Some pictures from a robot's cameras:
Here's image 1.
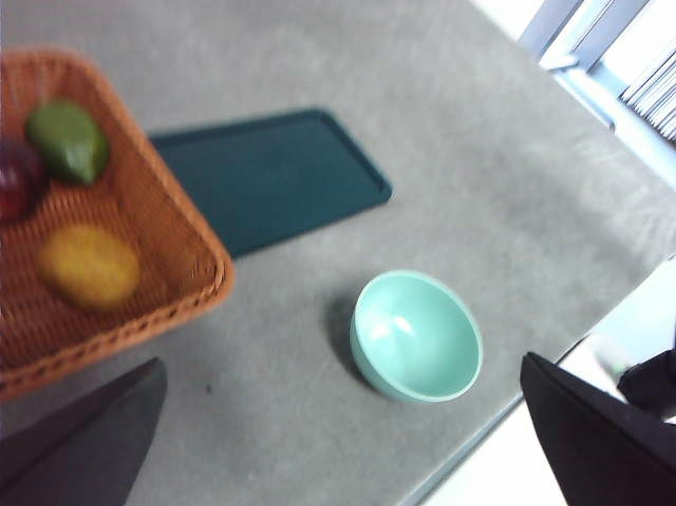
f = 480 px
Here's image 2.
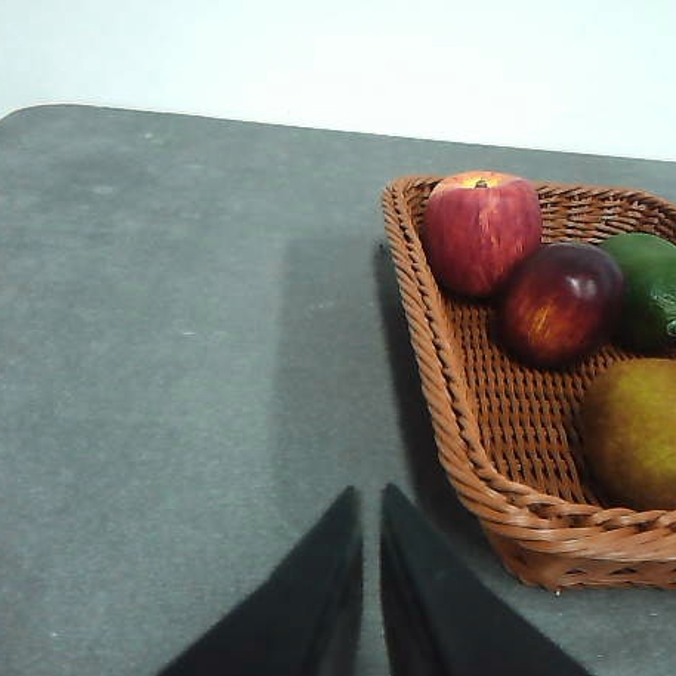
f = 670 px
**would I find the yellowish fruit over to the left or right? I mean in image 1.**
left

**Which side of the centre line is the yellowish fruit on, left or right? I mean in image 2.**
right

